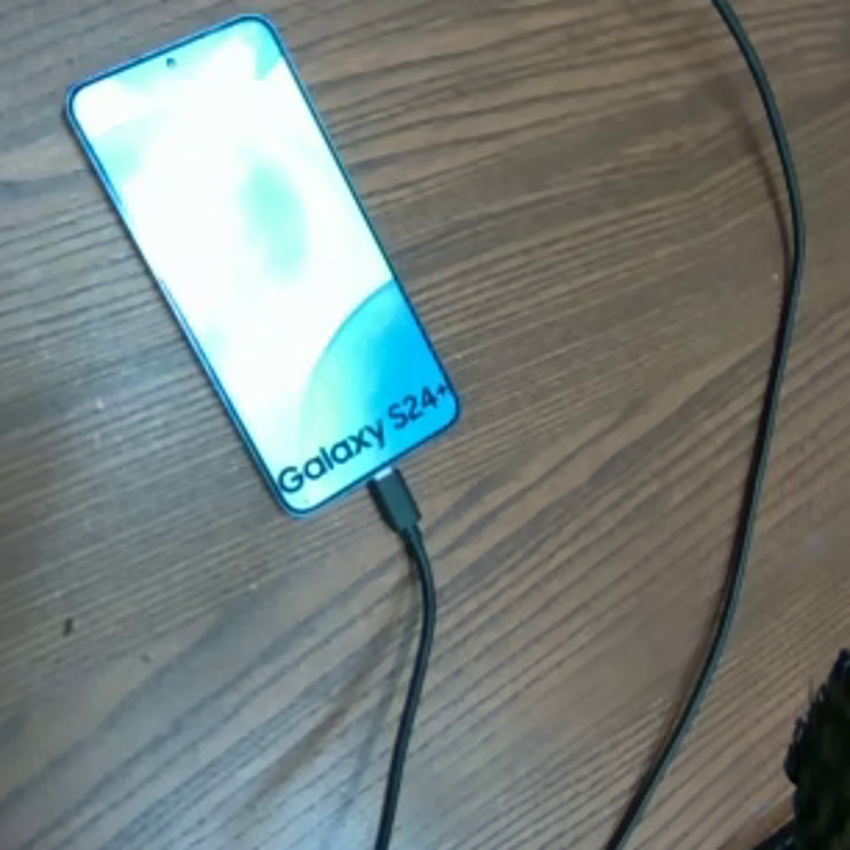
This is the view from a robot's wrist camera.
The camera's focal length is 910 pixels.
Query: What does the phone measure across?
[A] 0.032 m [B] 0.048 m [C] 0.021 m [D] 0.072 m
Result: D
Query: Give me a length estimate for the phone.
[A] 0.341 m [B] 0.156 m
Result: B
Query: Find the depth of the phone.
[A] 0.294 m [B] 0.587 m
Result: A
